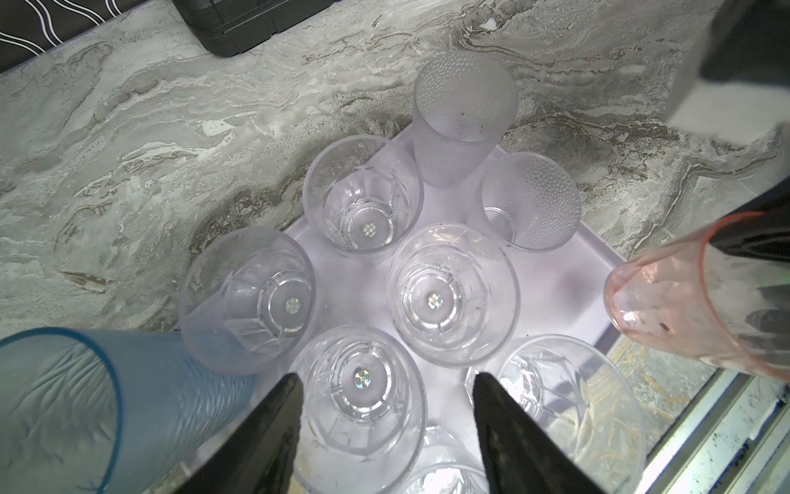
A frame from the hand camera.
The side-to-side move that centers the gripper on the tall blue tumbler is 4.1 inches left.
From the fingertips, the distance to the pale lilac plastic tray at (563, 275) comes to 9.3 inches.
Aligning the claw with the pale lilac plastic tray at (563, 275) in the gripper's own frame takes 6.5 inches right and 2.5 inches down.
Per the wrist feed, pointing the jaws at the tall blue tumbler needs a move down.
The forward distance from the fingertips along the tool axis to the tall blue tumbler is 0.5 inches.
